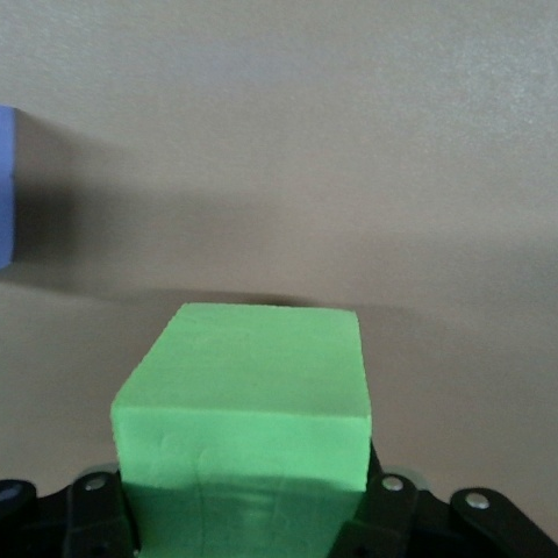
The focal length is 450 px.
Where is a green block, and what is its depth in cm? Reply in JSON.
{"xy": [242, 415], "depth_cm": 10.0}
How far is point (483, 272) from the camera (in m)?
0.186
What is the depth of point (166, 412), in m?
0.101
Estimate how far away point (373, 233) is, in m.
0.181
